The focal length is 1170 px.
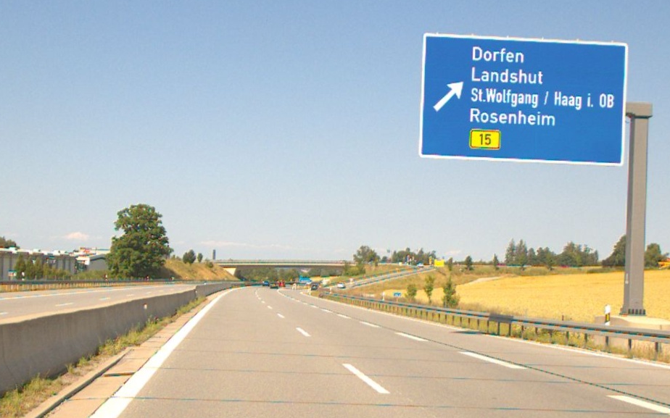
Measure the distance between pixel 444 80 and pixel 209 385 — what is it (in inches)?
972

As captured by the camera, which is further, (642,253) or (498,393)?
(642,253)

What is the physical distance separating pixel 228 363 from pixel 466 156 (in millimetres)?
20196

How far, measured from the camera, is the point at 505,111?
1587 inches

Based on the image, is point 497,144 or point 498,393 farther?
point 497,144

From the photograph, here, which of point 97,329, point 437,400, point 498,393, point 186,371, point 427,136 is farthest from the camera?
point 427,136

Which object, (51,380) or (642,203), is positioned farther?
(642,203)

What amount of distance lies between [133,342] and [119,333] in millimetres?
762

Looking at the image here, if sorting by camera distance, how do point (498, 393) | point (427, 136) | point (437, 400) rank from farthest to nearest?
point (427, 136)
point (498, 393)
point (437, 400)

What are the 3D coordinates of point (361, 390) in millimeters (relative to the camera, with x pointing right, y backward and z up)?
(374, -16768, -2491)

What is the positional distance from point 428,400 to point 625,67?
2735cm

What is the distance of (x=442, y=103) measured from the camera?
40116 mm

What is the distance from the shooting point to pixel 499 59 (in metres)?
40.4

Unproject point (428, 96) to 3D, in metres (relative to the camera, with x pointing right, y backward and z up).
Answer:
(3.17, -40.13, 3.62)

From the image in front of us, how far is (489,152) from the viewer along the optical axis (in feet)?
132

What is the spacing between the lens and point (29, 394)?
47.2 ft

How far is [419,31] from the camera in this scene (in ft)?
131

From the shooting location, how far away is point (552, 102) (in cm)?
4044

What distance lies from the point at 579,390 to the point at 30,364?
8492 millimetres

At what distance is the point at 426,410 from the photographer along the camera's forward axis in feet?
47.3

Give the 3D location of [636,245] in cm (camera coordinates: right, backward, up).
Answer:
(1028, -4052, -122)

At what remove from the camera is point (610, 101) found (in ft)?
133

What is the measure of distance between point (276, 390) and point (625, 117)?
2702cm
